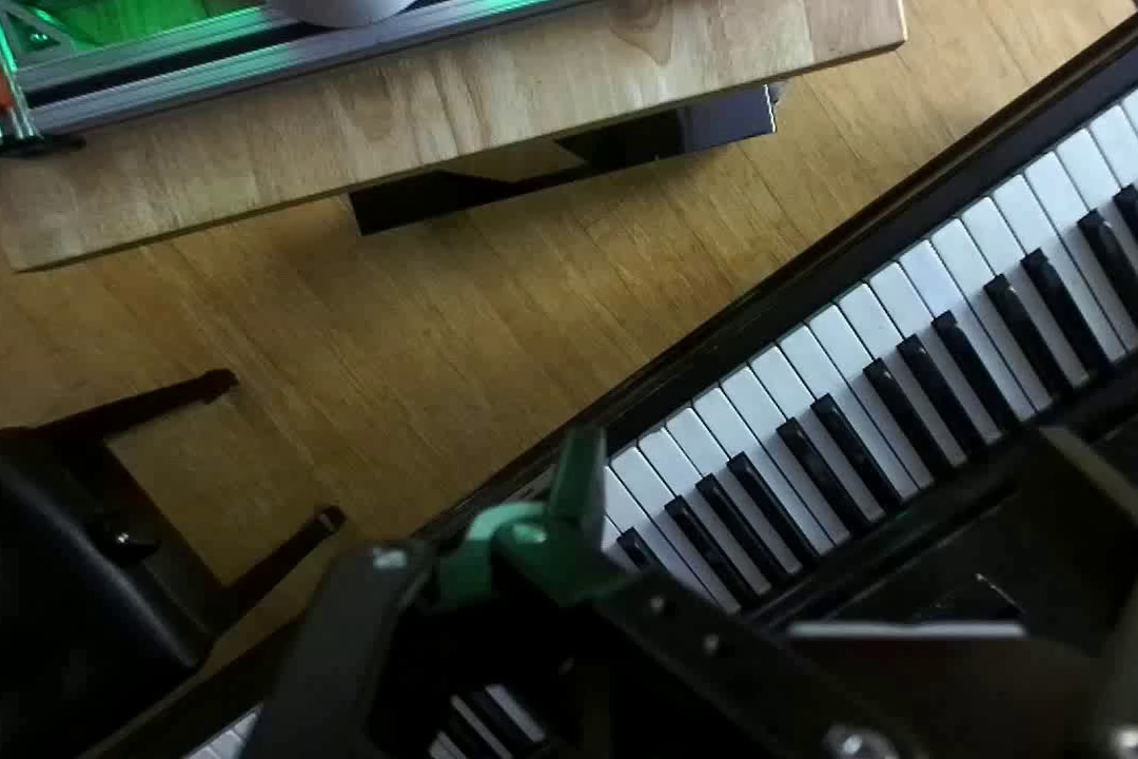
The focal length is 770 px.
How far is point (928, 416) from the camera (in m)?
0.522
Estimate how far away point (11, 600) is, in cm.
88.9
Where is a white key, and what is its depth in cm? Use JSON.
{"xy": [966, 265], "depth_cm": 50.1}
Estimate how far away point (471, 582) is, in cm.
11.4
